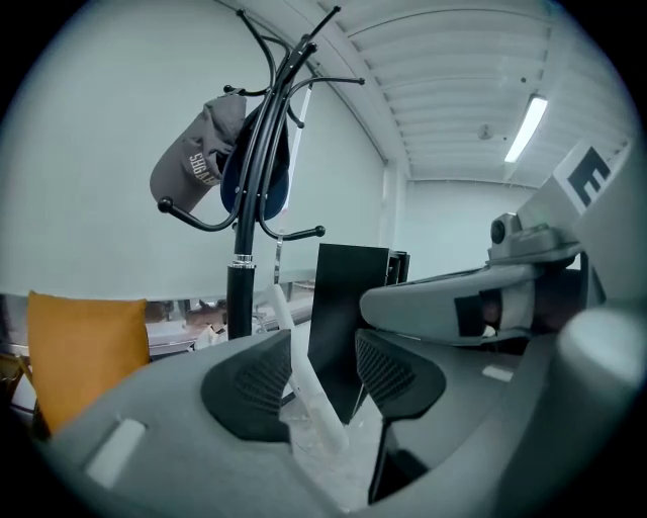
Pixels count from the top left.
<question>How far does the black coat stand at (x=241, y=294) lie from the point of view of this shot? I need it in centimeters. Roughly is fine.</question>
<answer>25 centimeters</answer>
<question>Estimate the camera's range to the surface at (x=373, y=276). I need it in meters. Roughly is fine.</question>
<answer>0.63 meters</answer>
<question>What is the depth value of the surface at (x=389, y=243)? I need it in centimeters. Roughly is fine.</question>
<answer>221 centimeters</answer>
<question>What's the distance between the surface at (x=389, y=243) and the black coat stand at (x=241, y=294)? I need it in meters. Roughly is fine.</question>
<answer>2.29 meters</answer>
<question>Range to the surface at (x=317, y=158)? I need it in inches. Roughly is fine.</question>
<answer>40 inches</answer>
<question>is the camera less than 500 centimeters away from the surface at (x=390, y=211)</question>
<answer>yes</answer>
